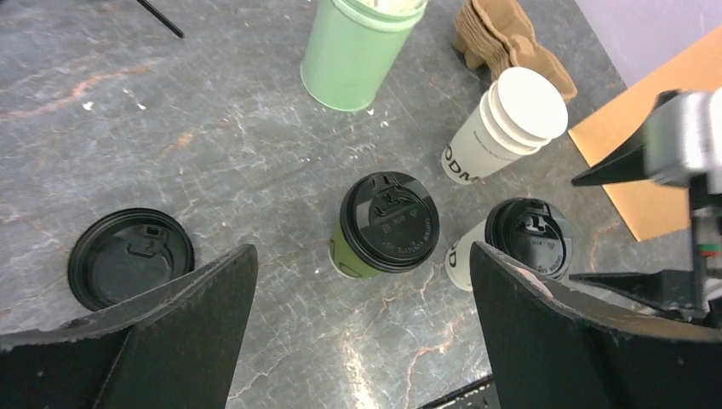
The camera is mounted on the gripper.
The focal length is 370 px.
Can you tell how far the point at (221, 343) is from the camera, in centimetres? Leave out the unit.
11.1
What distance separates the point at (518, 16) from the camera, in centimetres? Leave out the unit.
56.7
For this image, determine the depth of the point at (285, 265). I need it in centimetres. Leave out the unit.
38.1
What's the depth to the point at (243, 236), in centimetres? Leave out the unit.
37.7
How much distance lies between the point at (451, 264) and the point at (518, 16), point to point, in centimetres? Leave out the unit.
40.9
Looking at this photo, what's the depth of the point at (422, 225), in centimetres? Leave out the unit.
31.6
